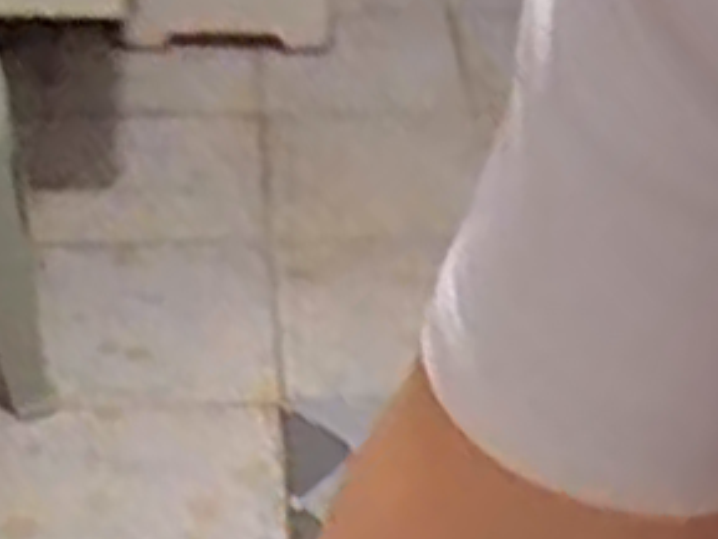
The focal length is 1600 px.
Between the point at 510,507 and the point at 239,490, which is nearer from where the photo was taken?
the point at 510,507

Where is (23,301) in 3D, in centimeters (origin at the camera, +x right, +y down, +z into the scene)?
(-38.3, 3.7, 181.6)

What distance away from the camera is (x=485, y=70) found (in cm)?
251.6

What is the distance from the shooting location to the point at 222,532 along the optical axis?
1653 millimetres

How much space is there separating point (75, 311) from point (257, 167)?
508 millimetres

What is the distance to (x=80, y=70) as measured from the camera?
240.3 cm

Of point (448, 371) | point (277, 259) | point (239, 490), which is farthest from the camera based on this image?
point (277, 259)

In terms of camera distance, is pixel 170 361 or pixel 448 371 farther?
pixel 170 361

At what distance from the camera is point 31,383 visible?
5.847 feet

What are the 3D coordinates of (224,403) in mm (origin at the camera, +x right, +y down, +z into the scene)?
(-152, 152, 1802)

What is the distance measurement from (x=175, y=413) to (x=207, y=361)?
0.305 ft

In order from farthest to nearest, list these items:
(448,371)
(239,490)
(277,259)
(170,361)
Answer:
1. (277,259)
2. (170,361)
3. (239,490)
4. (448,371)

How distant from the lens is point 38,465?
5.561 ft

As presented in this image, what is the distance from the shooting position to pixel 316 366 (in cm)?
184.4

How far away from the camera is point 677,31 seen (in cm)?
27.2

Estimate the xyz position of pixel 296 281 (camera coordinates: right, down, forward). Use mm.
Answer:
(-79, 16, 2032)

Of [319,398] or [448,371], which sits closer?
[448,371]

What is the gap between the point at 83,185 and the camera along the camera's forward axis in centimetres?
209.9

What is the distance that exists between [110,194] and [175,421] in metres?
0.438

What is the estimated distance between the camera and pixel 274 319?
1945 millimetres

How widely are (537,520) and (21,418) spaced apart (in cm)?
145.7

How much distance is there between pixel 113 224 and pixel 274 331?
29.8cm

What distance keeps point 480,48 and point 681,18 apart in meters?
2.306
